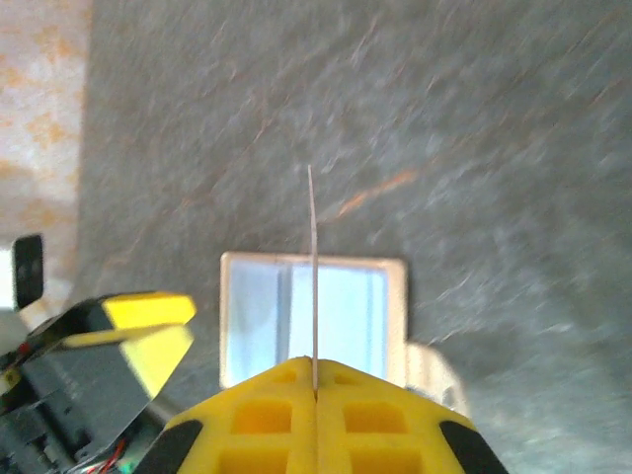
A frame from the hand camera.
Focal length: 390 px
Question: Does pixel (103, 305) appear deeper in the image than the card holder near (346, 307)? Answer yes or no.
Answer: yes

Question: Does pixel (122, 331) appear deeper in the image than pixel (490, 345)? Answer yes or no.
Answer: yes

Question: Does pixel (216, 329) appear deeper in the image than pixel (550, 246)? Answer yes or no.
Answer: yes

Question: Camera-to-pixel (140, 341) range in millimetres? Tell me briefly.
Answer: Somewhere near 204 mm.

